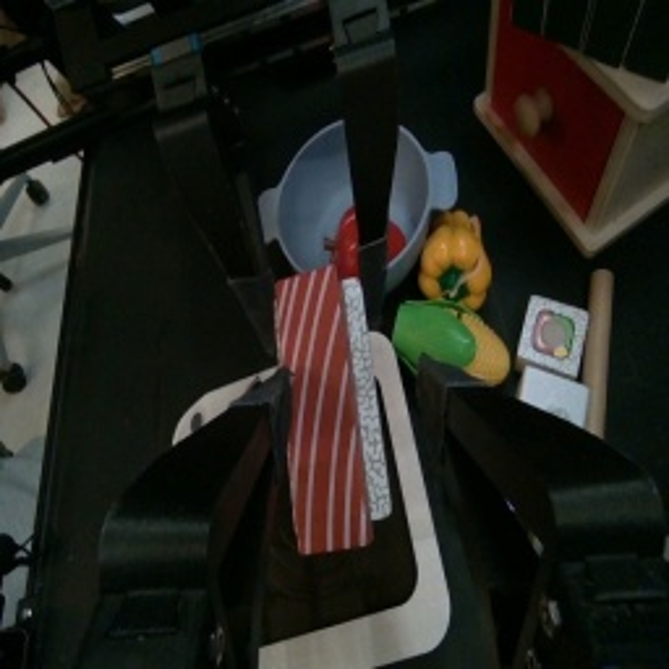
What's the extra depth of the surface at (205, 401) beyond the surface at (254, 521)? Something like 21.6 centimetres.
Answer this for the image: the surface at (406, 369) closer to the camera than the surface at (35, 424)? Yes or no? Yes.
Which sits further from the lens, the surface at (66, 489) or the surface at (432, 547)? The surface at (66, 489) is the farther one.
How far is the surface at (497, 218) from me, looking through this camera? Its depth is about 34.1 centimetres.
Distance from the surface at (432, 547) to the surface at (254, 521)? About 17.0 centimetres.
